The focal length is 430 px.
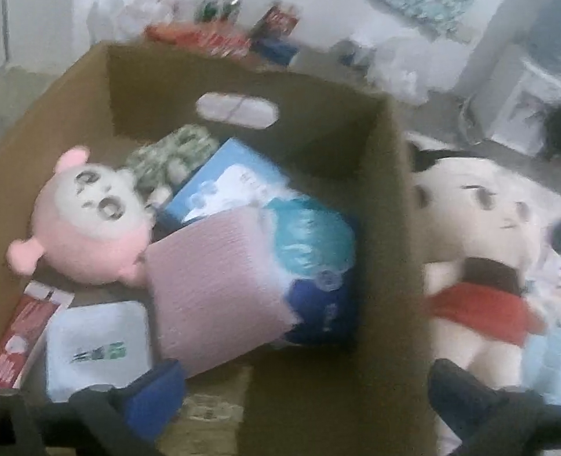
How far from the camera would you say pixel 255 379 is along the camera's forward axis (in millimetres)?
278

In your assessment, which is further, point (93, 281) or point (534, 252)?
point (534, 252)

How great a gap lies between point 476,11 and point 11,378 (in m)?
1.773

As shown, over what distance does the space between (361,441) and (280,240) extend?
0.495ft

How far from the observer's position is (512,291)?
12.13 inches

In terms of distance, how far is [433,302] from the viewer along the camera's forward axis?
0.309m

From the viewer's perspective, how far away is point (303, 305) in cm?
28.6

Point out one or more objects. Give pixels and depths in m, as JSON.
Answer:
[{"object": "wipes pack", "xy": [320, 262], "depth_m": 0.311}, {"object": "pink cloth", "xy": [215, 291], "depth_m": 0.246}, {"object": "white pouch", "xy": [99, 349], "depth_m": 0.226}]

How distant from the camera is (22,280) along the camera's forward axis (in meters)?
0.290

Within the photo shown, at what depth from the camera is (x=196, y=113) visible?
425 millimetres

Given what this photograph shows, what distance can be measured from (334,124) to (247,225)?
183 mm

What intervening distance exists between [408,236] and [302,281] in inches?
3.16

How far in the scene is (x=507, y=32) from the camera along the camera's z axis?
4.705ft

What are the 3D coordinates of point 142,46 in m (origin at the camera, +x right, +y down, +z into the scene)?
(-0.134, -0.176, 0.381)

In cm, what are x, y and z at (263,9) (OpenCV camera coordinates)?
(-7.5, -86.7, 157.3)

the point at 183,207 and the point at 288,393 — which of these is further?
the point at 183,207

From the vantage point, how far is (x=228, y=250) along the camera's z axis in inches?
10.24

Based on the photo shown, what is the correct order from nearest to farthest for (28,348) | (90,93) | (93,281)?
1. (28,348)
2. (93,281)
3. (90,93)
